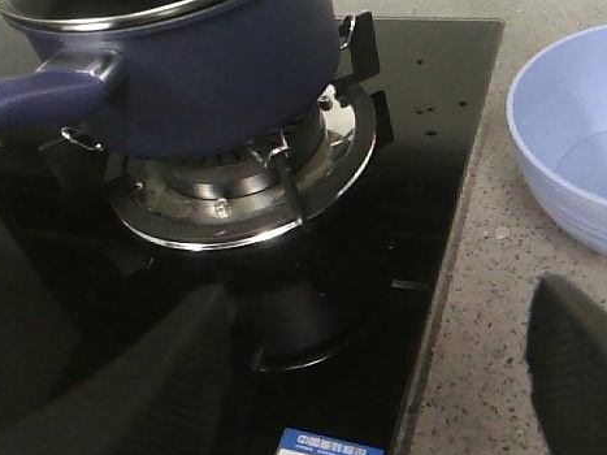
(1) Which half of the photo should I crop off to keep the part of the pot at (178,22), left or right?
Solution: Right
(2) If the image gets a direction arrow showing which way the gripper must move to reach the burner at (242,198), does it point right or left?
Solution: Left
